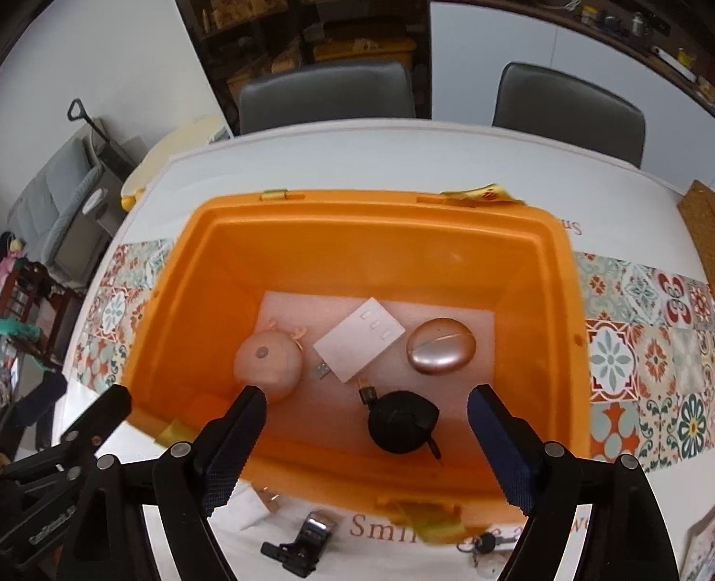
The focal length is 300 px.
Could you check which is nearer to the camera, the point at [379, 195] or the point at [529, 85]?
The point at [379, 195], it seems.
Which is more close to camera, the point at [602, 452] or the point at [390, 56]?
The point at [602, 452] sits closer.
From where the camera stands, is the point at [545, 344] or the point at [150, 331] closer?
The point at [545, 344] is closest.
Check: the point at [494, 547] nearer than 38 cm to camera?
Yes
How far is the point at [529, 85] from the point at [150, 331]? Roughly is fine.
I get 69 cm.
